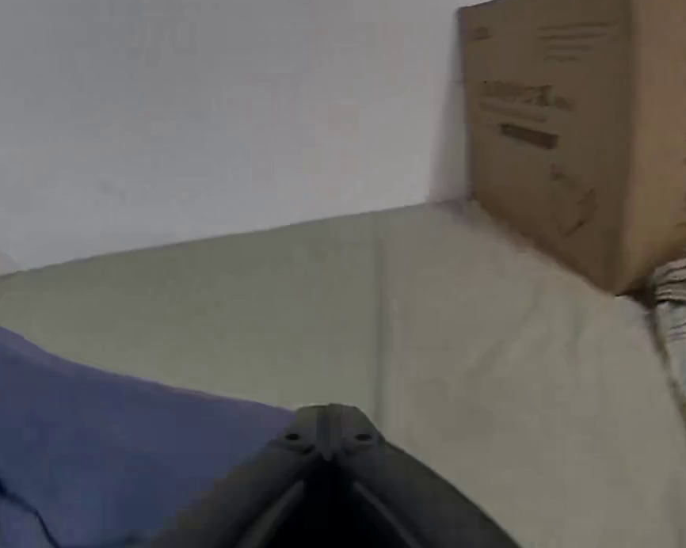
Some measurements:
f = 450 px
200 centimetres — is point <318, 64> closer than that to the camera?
yes
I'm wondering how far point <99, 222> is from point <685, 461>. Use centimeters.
121.5
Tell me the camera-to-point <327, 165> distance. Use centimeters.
107.5
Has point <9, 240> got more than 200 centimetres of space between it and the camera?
no
